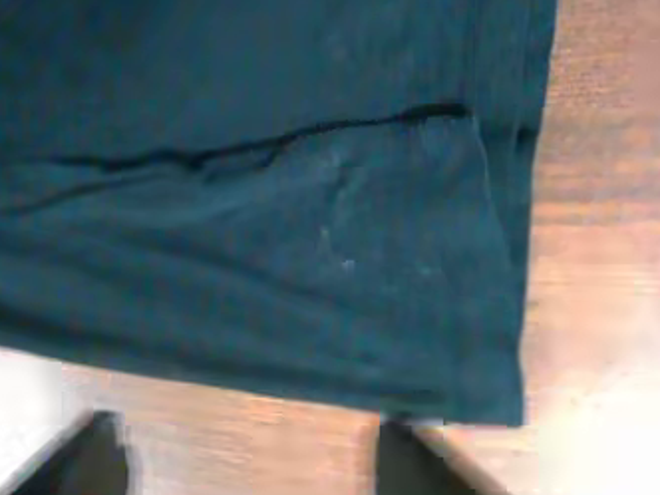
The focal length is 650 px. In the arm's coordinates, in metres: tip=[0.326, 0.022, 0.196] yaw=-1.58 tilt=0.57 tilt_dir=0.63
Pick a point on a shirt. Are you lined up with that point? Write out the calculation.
Shirt: at (156, 152)
Where the gripper would land: (412, 296)
Error right in the picture ≈ -0.128 m
Error up in the picture ≈ 0.067 m
Picture right, in the arm's axes = (cos(yaw), sin(yaw)) = (cos(-1.58), sin(-1.58)) = (-0.009, -1.000)
Picture up, in the arm's axes = (-sin(yaw), cos(yaw)) = (1.000, -0.009)
Move = error right · picture right + error up · picture up = -0.128 · (-0.009, -1.000) + 0.067 · (1.000, -0.009) = (0.068, 0.127) m
Target = tip + move = (0.326, 0.022) + (0.068, 0.127) = (0.394, 0.149) m
Length of the move = √(0.068² + 0.127²) = 0.144 m
Lined up (within 0.02 m)? 0.144 ≥ 0.02, so no
